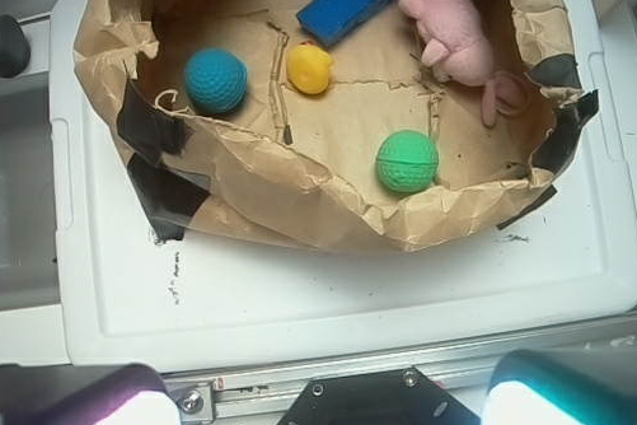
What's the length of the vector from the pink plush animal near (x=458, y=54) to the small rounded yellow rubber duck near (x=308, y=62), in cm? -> 9.8 cm
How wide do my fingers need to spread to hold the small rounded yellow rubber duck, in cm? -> 2.9 cm
